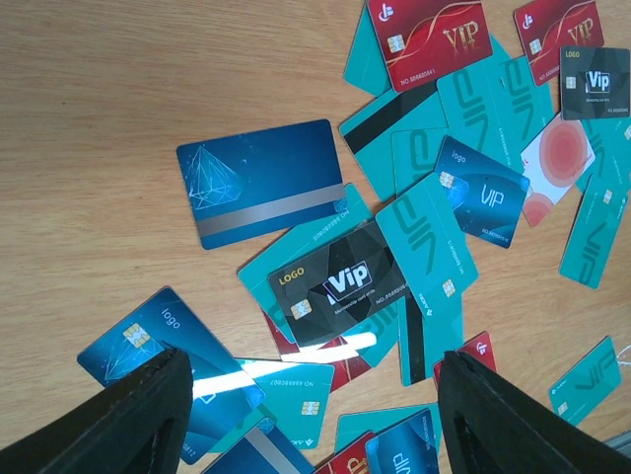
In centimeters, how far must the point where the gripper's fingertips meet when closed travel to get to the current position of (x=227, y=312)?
12.0

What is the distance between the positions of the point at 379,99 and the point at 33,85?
172 mm

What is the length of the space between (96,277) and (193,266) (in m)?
0.045

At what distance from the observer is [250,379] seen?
215 mm

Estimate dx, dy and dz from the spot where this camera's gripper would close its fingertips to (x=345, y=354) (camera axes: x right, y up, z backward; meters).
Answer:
(0.020, -0.039, -0.141)

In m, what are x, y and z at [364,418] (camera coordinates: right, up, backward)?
(0.033, -0.118, -0.247)

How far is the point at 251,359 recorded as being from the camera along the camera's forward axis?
0.702ft

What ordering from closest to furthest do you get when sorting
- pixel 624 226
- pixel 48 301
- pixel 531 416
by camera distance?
1. pixel 531 416
2. pixel 48 301
3. pixel 624 226

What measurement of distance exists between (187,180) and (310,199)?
2.60 inches

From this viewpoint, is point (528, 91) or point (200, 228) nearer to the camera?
point (200, 228)

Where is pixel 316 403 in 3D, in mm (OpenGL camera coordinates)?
(3, -102, -233)

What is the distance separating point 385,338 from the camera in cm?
24.7

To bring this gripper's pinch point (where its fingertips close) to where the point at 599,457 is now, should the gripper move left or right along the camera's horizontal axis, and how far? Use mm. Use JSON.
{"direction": "right", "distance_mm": 38}

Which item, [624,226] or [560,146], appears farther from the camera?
[624,226]

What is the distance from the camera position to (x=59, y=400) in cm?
18.0

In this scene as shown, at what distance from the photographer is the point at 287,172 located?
0.211 metres

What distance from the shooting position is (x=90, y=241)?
17.8 cm

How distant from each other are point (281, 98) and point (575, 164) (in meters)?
0.242

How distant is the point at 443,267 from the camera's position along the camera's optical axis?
0.257 m

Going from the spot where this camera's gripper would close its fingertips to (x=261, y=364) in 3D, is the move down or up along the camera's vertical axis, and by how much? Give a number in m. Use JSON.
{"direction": "down", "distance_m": 0.039}

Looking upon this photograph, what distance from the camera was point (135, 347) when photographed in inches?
7.48

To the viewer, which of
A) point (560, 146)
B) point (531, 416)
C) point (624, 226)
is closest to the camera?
point (531, 416)

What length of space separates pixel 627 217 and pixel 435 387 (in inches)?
9.25

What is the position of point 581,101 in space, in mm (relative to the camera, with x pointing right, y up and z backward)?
(207, 102, -294)

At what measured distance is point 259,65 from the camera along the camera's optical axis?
0.200 meters

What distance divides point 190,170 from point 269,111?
0.052 m

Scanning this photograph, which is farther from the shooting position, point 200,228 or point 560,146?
point 560,146
